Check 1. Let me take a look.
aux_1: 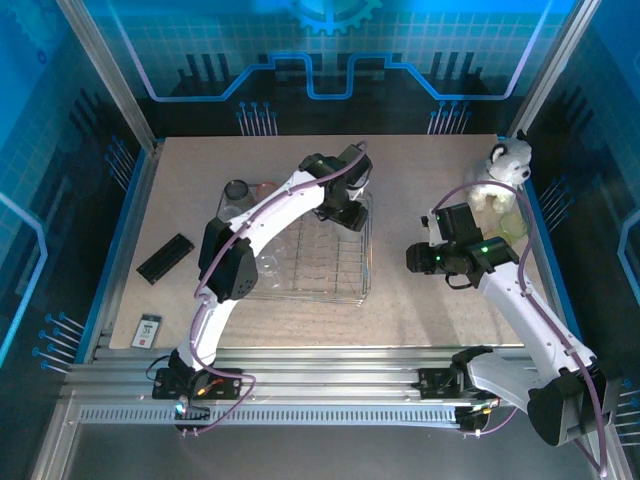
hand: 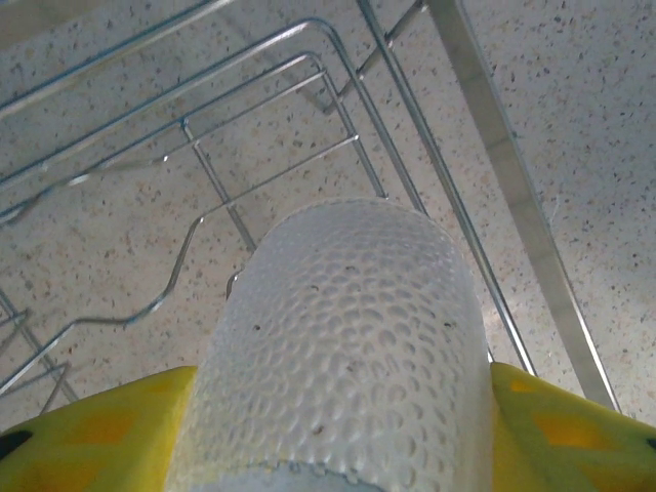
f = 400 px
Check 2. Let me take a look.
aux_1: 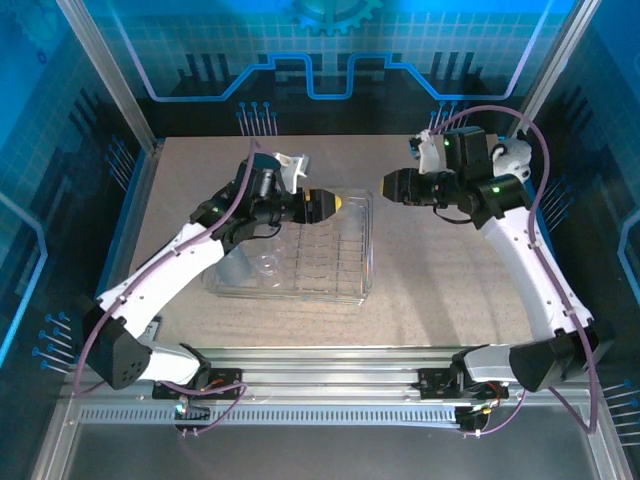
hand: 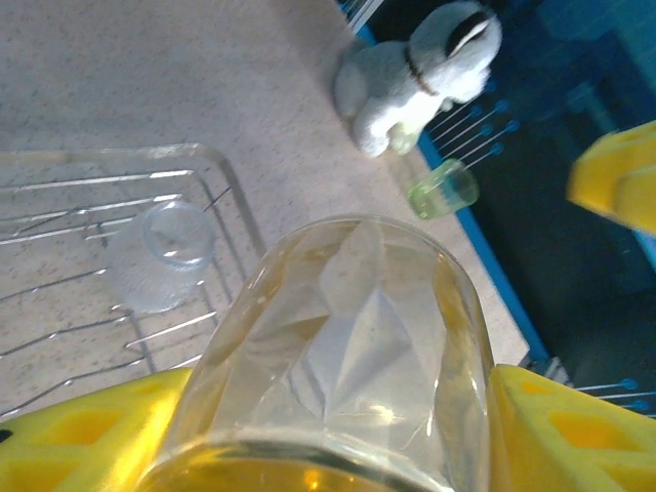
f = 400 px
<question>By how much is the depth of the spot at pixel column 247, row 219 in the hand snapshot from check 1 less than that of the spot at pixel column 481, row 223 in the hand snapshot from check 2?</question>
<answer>519 millimeters</answer>
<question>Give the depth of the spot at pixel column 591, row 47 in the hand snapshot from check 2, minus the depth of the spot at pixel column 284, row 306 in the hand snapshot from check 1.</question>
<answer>465 millimeters</answer>
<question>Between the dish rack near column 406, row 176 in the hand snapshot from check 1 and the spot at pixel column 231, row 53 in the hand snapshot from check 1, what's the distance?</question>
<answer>Approx. 104 millimeters</answer>
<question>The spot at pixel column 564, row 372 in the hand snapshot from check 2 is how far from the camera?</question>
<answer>Approx. 690 millimeters</answer>
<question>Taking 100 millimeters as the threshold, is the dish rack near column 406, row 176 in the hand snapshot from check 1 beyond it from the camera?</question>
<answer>Yes</answer>
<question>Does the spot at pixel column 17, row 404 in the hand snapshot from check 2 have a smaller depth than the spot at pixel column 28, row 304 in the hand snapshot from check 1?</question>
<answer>No</answer>
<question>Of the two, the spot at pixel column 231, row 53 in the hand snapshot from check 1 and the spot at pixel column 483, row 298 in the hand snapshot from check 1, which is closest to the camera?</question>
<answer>The spot at pixel column 231, row 53 in the hand snapshot from check 1</answer>
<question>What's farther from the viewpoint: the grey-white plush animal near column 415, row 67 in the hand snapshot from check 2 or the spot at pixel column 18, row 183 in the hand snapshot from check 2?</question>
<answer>The grey-white plush animal near column 415, row 67 in the hand snapshot from check 2</answer>
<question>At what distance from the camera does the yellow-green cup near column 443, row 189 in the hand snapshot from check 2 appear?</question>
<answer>Approx. 577 millimeters</answer>
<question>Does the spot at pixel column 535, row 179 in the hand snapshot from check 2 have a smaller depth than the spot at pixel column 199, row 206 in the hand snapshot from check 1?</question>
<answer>No</answer>
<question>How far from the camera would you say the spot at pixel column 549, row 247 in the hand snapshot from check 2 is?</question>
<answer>Approx. 651 millimeters</answer>
